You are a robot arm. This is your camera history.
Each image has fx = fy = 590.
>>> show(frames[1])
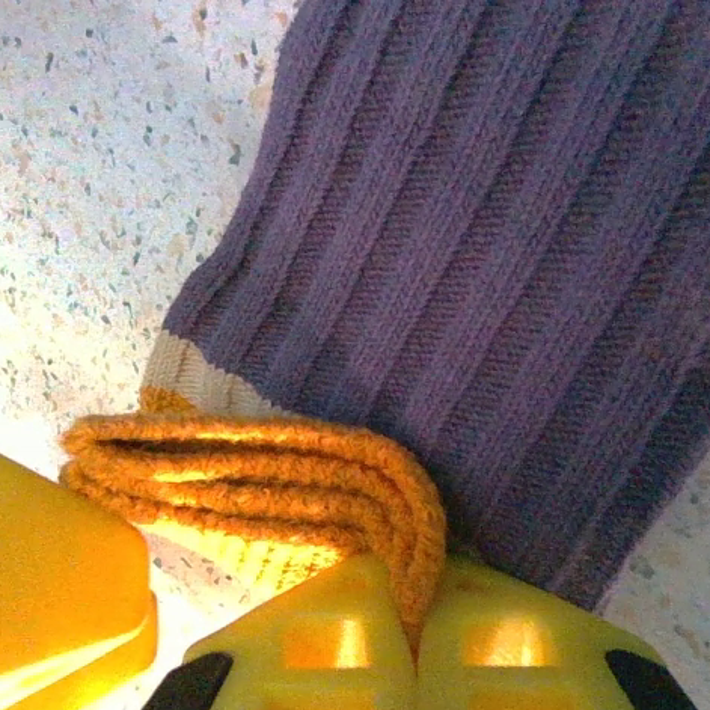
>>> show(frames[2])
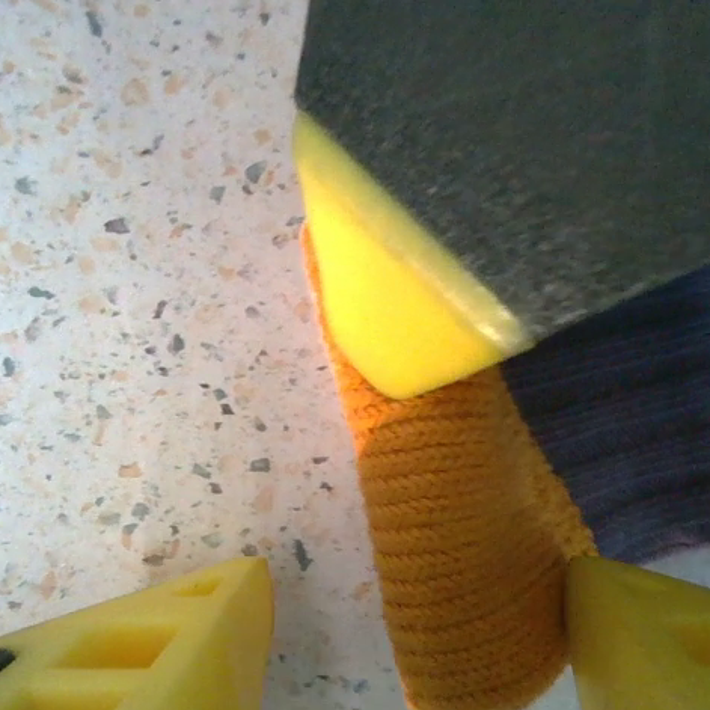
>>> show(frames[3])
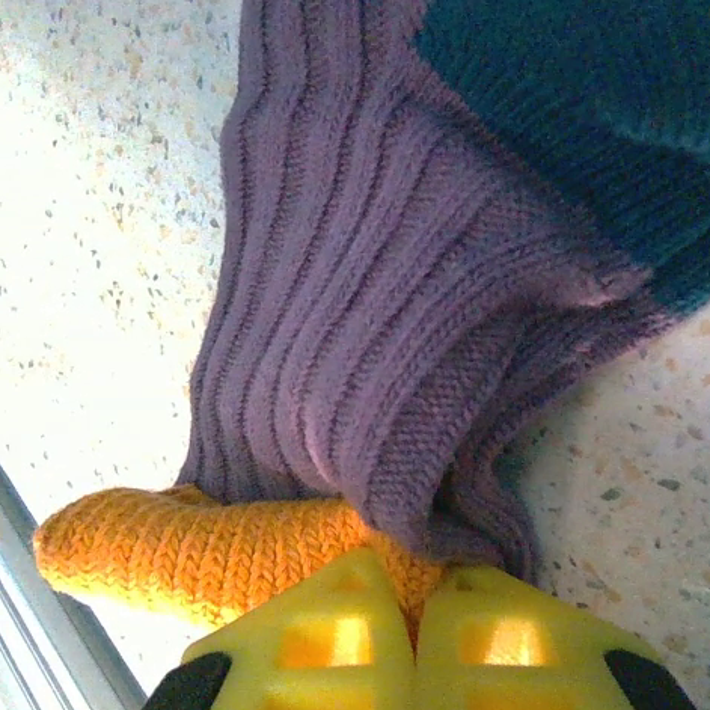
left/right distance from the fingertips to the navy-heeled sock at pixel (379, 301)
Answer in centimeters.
Left 0.6cm
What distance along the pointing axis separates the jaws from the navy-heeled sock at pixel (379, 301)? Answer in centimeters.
1.1cm
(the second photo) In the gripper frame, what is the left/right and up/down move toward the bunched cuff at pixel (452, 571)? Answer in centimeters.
Right 0.5cm, then up 1.0cm
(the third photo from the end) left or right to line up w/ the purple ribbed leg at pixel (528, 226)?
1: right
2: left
1
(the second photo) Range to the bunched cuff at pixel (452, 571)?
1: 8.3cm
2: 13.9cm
1
